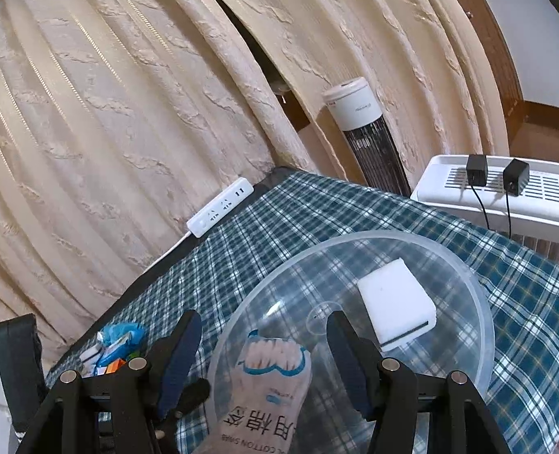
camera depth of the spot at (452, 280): 15.8 cm
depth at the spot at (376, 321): 15.7 cm
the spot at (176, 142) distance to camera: 53.7 cm
